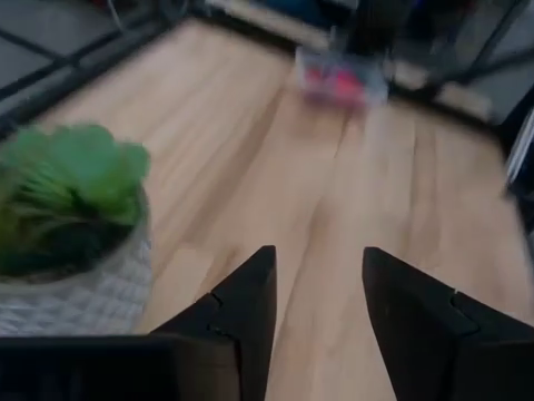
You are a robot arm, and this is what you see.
**Question:** Before grasping the triangle-patterned plant pot at (63,295), should you move the gripper right? Reply YES or NO.
**Answer:** NO

**Question:** How far forward along the gripper's axis does the triangle-patterned plant pot at (63,295) sit relative to the gripper's fingertips? No need to be exact.
**Answer:** 96 millimetres

